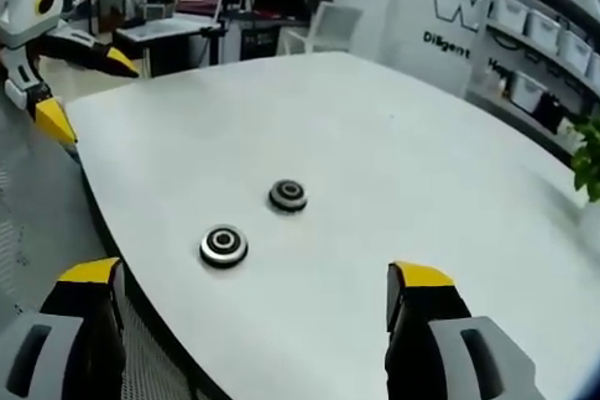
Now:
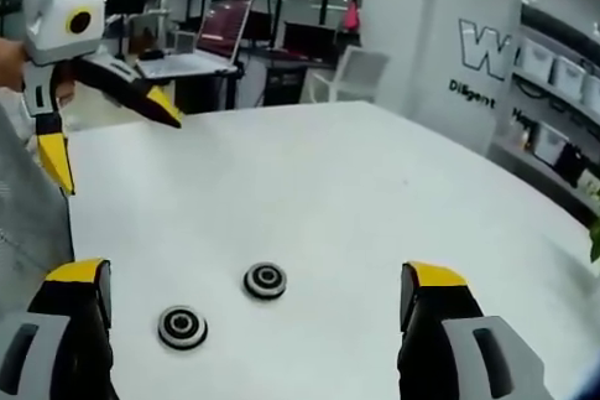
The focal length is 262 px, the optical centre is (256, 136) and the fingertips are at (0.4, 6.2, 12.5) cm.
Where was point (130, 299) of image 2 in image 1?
[165, 230]
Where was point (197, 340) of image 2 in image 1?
[240, 255]
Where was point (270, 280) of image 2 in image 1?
[293, 192]
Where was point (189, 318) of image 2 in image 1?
[231, 235]
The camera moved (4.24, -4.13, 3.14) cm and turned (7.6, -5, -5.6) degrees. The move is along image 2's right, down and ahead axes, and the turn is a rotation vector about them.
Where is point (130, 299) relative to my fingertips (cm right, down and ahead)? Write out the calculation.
Match in image 1: (165, 230)
Lens distortion: too large to triangulate
Depth by eye ≈ 20.0 cm
Right of the camera ≈ -12.4 cm
Down from the camera ≈ 15.9 cm
From the fingertips = (right, down, depth) − fingertips = (-12.4, 15.9, 20.0) − (0.4, 6.2, 12.5) = (-12.8, 9.7, 7.5) cm
Between the fingers? no
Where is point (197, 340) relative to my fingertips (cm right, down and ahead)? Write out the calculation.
Match in image 1: (240, 255)
Lens distortion: too large to triangulate
Depth by eye ≈ 16.6 cm
Right of the camera ≈ -4.9 cm
Down from the camera ≈ 16.9 cm
From the fingertips = (right, down, depth) − fingertips = (-4.9, 16.9, 16.6) − (0.4, 6.2, 12.5) = (-5.3, 10.7, 4.1) cm
Between the fingers? no
